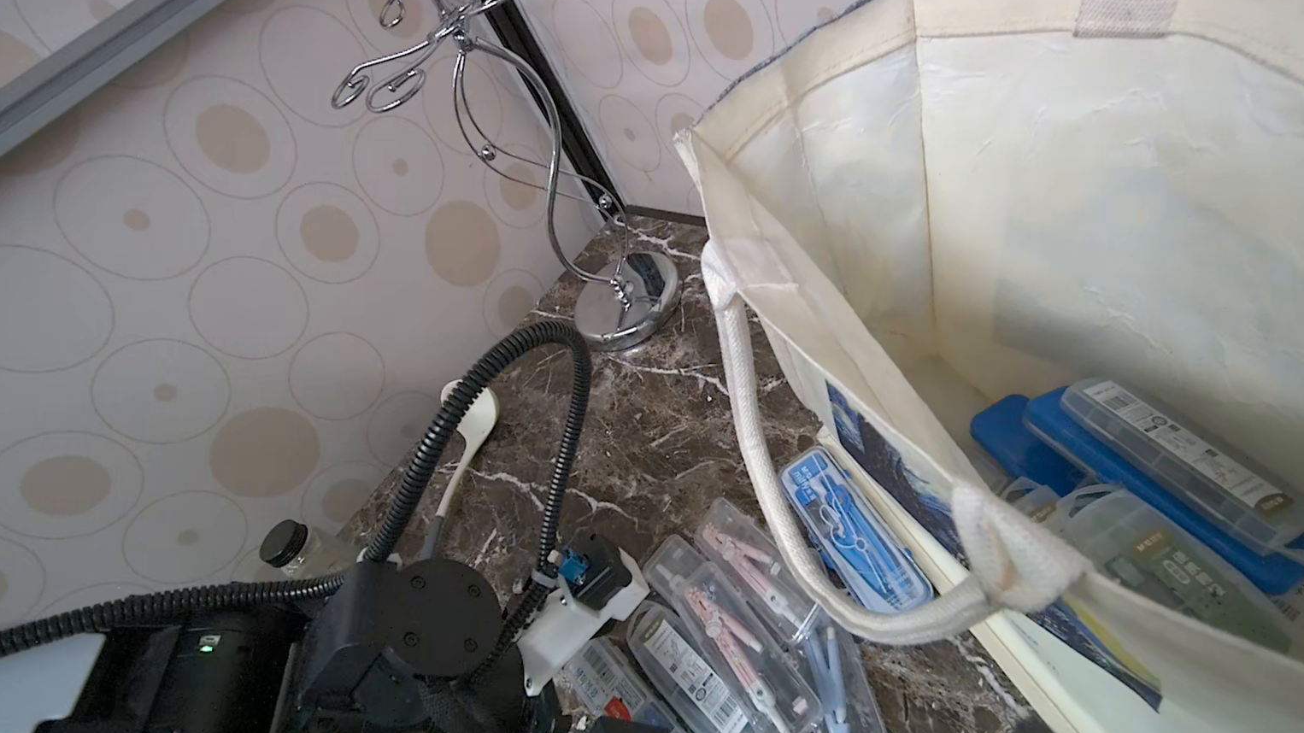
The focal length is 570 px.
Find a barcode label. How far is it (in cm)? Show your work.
Pixel: (697, 678)
Edge pixels: (653, 629), (741, 731)
Size in the image = sqrt((741 - 653)^2 + (731 - 629)^2) = 135 px
True size ≈ 9.9 cm
Distance from the camera = focal length * true size / size in the image = 570 * 9.9 / 135 = 41.8 cm
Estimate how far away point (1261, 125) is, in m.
0.232
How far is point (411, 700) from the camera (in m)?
0.266
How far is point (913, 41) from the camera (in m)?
0.310
